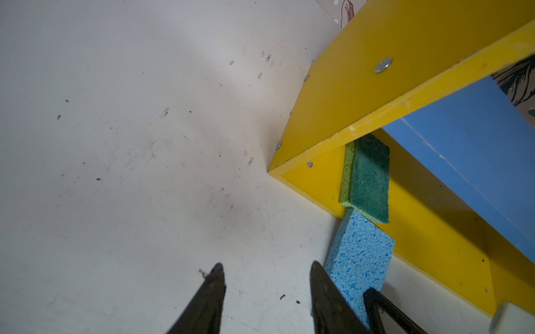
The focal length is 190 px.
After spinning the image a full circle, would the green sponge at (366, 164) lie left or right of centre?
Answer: Right
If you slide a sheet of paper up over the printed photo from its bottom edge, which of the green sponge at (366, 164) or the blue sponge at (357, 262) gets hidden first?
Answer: The blue sponge
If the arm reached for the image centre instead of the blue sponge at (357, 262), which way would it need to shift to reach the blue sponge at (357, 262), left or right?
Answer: Right
